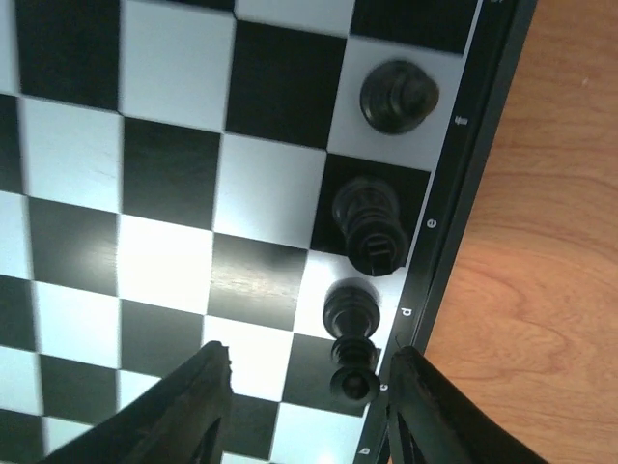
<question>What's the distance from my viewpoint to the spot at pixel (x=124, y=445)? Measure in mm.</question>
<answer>Somewhere near 50 mm.</answer>
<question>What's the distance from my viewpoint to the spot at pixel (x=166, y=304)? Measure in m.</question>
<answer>0.132 m or so.</answer>
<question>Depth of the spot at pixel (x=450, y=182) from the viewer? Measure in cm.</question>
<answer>About 11.2 cm from the camera.</answer>
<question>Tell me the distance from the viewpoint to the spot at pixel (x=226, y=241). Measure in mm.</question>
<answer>123 mm.</answer>
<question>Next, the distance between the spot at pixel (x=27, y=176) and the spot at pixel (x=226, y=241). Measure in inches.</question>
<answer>The distance is about 2.7 in.</answer>
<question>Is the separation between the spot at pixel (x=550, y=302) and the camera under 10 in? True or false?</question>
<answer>True</answer>
